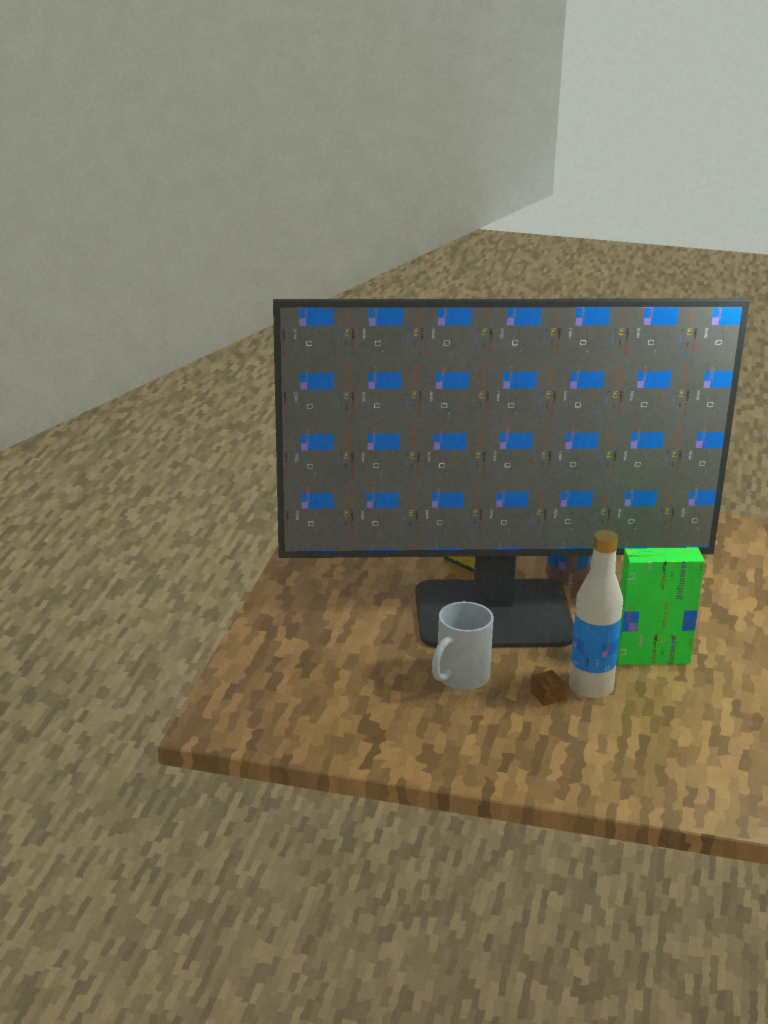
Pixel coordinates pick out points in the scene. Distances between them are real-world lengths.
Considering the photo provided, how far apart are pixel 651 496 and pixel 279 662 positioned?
1.843 feet

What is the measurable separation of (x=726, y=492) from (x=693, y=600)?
8.296ft

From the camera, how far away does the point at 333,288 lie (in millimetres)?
5812

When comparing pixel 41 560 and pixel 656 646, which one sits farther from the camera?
pixel 41 560

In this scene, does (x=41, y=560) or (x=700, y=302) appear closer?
(x=700, y=302)

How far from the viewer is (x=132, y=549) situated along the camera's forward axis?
4.090m

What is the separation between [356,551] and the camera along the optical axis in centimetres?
207.5

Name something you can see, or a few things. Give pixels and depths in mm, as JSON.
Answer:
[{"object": "box", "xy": [659, 605], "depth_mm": 1991}, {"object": "bottle", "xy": [597, 622], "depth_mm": 1910}]

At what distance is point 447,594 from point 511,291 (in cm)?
389.1

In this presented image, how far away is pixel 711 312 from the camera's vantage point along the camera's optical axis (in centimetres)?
192.4

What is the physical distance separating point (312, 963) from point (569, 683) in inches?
41.81

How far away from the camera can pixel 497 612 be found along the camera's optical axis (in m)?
2.129

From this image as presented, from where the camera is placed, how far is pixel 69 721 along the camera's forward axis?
3.405 m

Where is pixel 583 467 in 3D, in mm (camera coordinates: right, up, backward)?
(273, 61, -2026)

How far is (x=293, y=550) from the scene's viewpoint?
2.069 m

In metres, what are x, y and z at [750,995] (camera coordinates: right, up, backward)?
(0.671, -0.886, -2.716)

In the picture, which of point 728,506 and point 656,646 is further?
point 728,506

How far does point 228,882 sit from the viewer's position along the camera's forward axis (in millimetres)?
2953
